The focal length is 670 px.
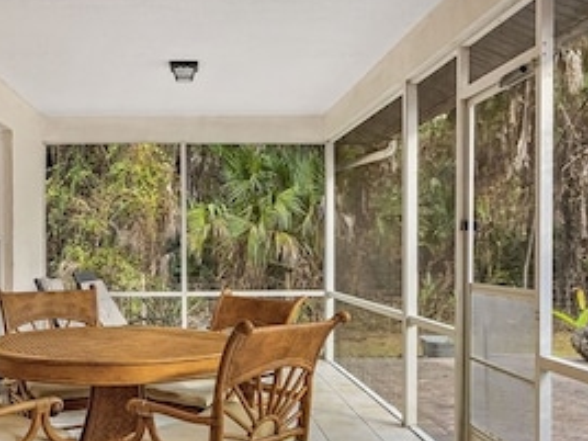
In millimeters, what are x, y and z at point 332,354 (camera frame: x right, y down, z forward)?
(369, 1378, 6862)

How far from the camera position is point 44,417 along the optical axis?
2.32 meters

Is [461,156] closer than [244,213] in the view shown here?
Yes

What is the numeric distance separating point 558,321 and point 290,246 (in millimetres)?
4239

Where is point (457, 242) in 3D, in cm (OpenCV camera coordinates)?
(86, 13, 373)

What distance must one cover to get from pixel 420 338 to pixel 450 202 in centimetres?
101

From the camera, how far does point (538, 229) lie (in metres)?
2.94

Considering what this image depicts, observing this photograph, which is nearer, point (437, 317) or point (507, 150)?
point (507, 150)

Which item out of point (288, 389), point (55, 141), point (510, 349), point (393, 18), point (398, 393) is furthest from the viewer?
point (55, 141)

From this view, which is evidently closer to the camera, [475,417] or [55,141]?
[475,417]

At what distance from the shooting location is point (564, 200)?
9.57 ft

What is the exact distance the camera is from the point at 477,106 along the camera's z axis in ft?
11.9

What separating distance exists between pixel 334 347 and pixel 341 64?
3.00 metres

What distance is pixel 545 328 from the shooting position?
2876 millimetres

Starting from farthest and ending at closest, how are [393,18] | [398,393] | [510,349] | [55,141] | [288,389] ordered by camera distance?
[55,141], [398,393], [393,18], [510,349], [288,389]

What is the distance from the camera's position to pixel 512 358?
10.5 ft

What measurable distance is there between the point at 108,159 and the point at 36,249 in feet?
3.88

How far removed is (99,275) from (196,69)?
9.28 ft

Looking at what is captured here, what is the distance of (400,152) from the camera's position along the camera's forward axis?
4913mm

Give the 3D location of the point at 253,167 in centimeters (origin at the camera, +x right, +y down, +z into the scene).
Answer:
(-44, -53, 698)

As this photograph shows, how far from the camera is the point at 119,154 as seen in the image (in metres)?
6.82

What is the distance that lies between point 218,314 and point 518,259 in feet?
5.39

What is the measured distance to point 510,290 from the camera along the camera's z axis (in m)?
3.19
